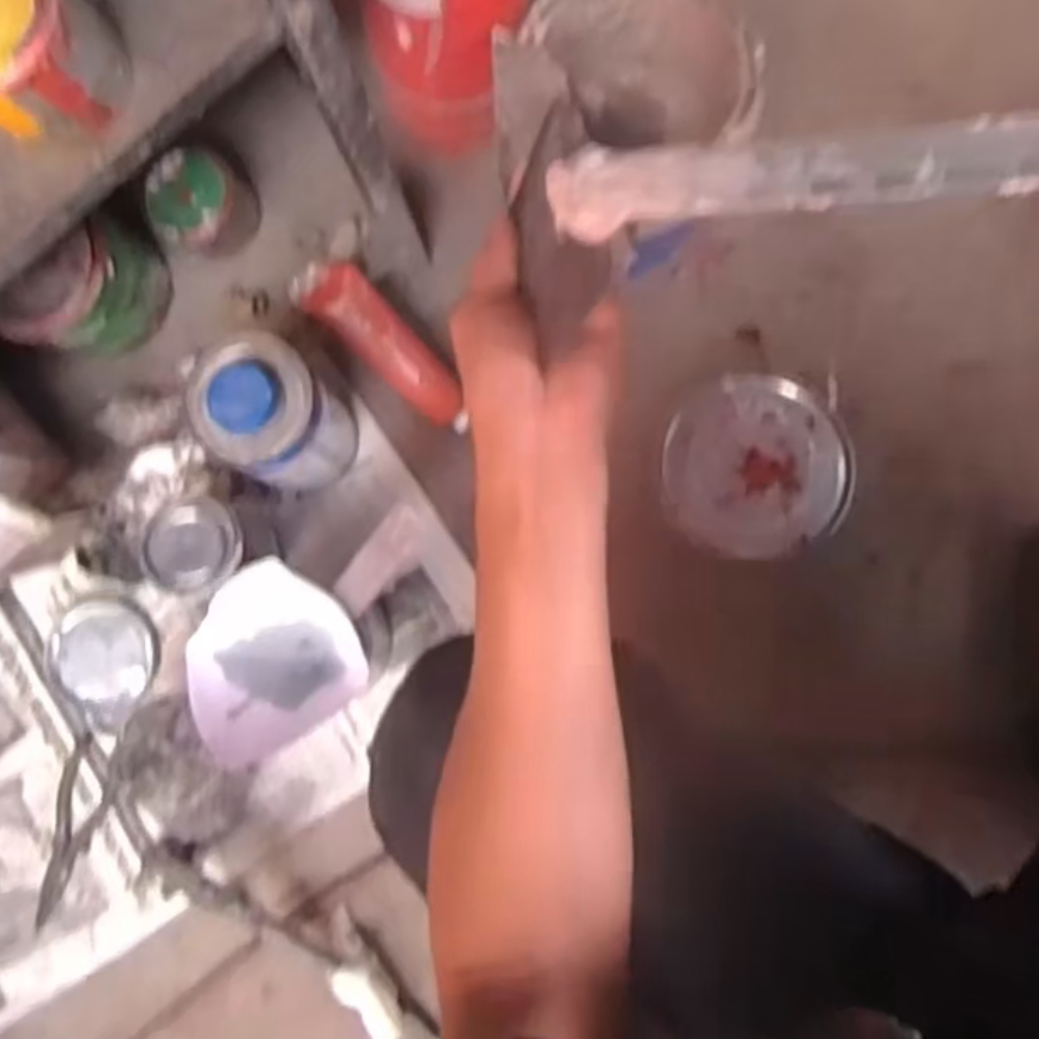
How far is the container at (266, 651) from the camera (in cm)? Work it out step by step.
Edges: (195, 729), (353, 622)
Actual span: about 13.2 cm
Apparent span = sqrt((353 - 195)^2 + (729 - 622)^2) = 191 px
Focal length: about 980 px
Depth = focal length * actual span / apparent span = 980 * 13.2 / 191 = 67.7 cm
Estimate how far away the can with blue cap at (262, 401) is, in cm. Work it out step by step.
Edges: (209, 350), (331, 484)
Actual span: about 13.3 cm
Apparent span = sqrt((331 - 209)^2 + (484 - 350)^2) = 181 px
Depth = focal length * actual span / apparent span = 980 * 13.3 / 181 = 72.0 cm
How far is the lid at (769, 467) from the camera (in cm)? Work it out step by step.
Edges: (661, 469), (854, 469)
Actual span: about 15.3 cm
Apparent span = 854 - 661 = 193 px
Depth = focal length * actual span / apparent span = 980 * 15.3 / 193 = 77.7 cm
